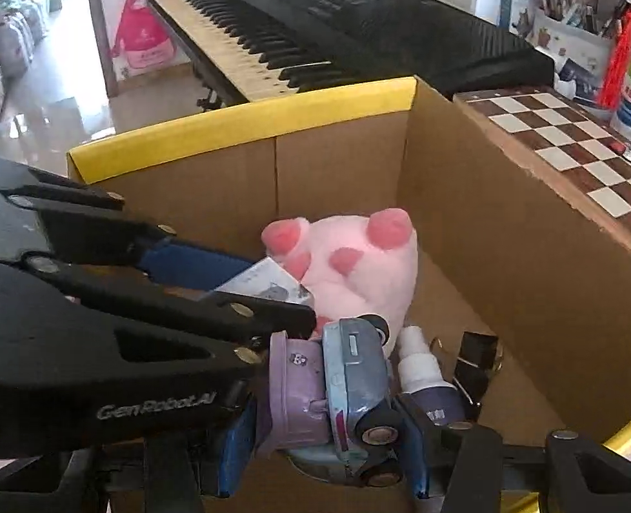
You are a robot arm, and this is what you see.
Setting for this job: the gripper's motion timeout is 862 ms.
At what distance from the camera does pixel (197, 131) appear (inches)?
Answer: 9.8
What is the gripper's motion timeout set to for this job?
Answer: The motion timeout is set to 862 ms.
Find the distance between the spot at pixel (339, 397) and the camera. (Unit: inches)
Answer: 4.6
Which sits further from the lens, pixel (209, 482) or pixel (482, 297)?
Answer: pixel (482, 297)
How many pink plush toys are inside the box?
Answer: There is one pink plush toy in the box.
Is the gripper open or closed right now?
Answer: Closed around an object
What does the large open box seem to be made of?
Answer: Brown cardboard
